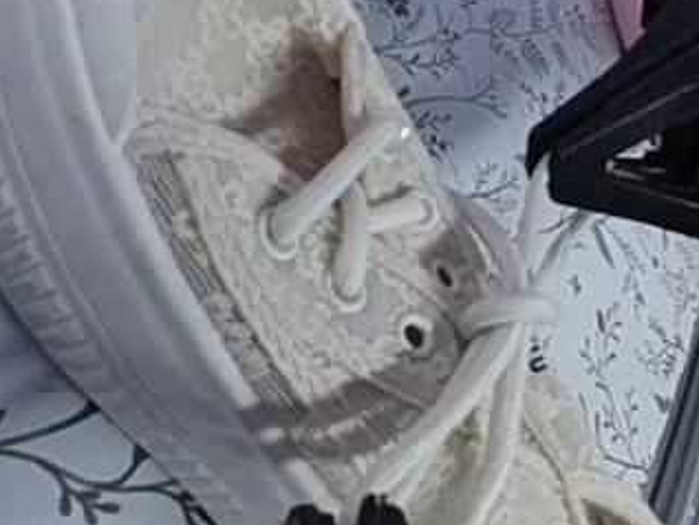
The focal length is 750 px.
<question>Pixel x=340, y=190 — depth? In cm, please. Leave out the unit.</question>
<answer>12.6</answer>
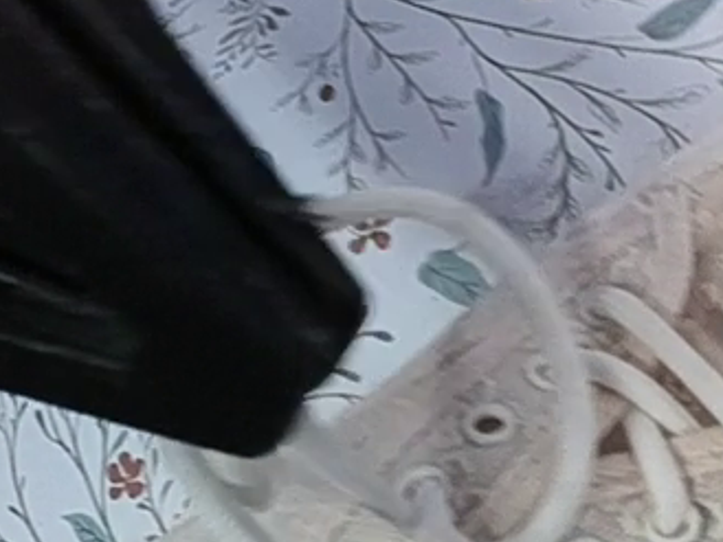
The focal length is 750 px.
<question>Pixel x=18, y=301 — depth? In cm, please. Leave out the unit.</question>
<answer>6.7</answer>
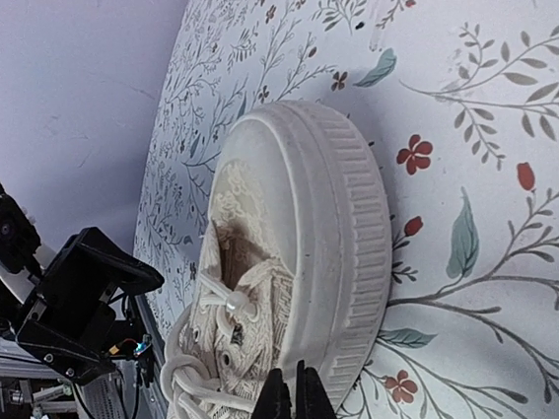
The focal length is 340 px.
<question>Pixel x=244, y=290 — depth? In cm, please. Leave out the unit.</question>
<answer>13.4</answer>
